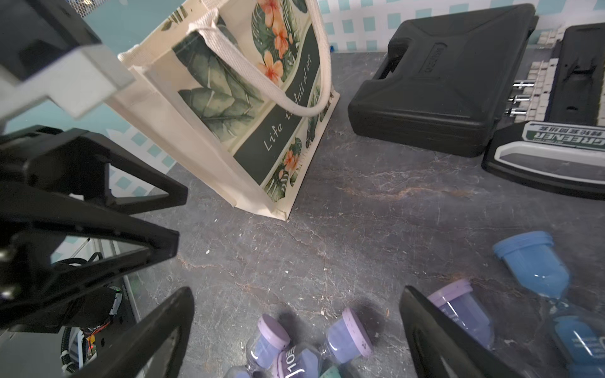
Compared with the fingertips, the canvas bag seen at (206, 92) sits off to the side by 93mm left.
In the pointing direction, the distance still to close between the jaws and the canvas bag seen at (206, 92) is 165mm.
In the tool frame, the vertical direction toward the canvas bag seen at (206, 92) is up.
